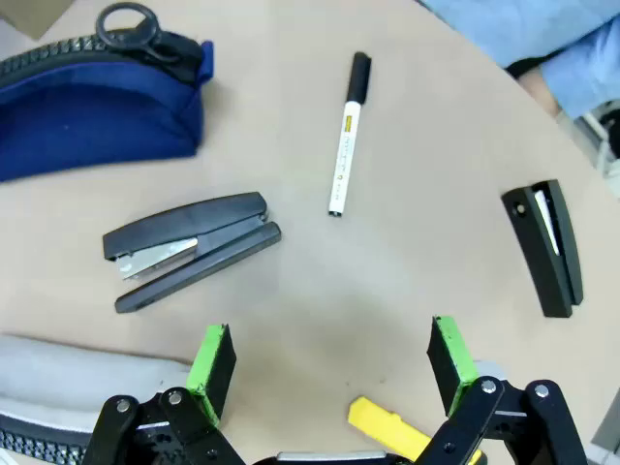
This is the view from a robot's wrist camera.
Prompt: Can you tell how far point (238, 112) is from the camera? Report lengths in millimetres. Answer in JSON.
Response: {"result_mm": 254}

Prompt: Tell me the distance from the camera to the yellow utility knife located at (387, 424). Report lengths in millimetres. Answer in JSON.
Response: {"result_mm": 238}

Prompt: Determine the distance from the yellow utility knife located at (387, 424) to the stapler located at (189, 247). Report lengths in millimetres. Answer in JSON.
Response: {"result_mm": 192}

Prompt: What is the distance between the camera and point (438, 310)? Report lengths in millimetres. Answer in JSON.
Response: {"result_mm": 258}

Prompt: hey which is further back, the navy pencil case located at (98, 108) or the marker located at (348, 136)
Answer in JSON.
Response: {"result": "marker"}

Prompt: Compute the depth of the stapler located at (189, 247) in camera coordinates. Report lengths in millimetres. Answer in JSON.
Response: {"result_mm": 221}

